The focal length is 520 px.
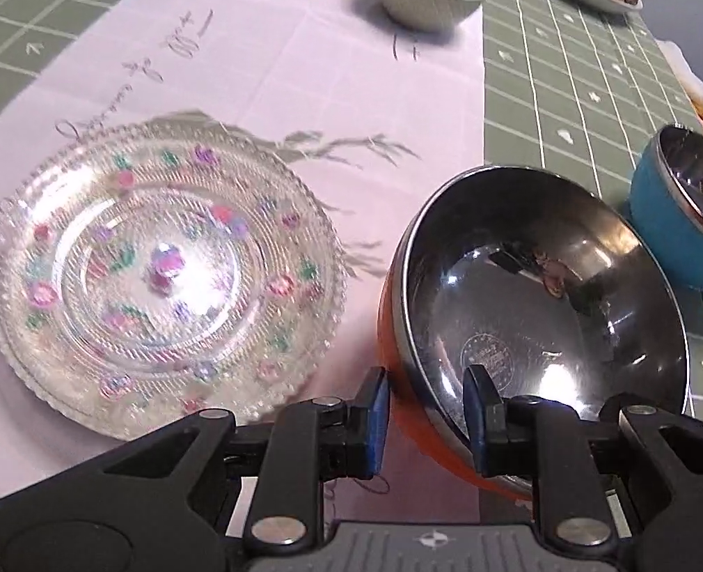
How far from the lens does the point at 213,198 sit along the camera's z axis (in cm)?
22.8

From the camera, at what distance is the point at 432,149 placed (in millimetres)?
316

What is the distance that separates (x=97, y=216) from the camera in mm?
207

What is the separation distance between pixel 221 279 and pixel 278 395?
0.184 feet

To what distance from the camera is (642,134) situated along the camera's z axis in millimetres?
419

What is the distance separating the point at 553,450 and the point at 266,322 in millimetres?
143

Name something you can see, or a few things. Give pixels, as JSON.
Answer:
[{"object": "glass plate", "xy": [163, 272]}]

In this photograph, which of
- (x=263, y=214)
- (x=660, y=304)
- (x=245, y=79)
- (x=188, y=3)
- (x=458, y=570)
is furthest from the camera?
(x=188, y=3)

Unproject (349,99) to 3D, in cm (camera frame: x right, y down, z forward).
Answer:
(-0.4, -11.9, 32.0)

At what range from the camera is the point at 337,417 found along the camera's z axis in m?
0.106

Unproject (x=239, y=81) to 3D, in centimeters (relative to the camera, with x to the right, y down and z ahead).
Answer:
(-7.3, -12.5, 30.2)

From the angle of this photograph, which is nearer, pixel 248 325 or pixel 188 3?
pixel 248 325

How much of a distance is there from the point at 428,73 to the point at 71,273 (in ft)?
0.944

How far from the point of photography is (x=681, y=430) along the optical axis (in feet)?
0.258

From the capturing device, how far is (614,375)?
19.2cm

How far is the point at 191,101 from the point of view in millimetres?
282

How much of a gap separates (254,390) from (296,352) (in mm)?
23

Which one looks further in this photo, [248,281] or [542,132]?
[542,132]
